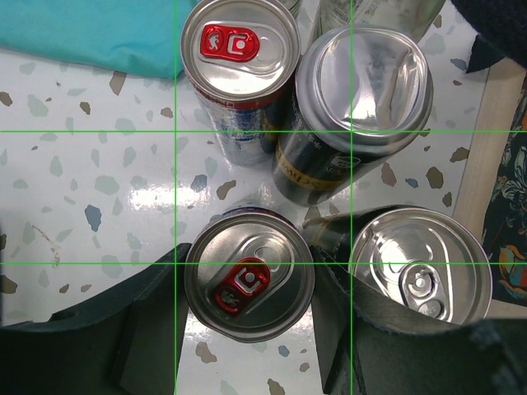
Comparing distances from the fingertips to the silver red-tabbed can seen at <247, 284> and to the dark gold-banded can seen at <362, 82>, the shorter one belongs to the silver red-tabbed can.
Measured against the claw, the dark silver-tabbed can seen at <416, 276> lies right.
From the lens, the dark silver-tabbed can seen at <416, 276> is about 116 mm away.
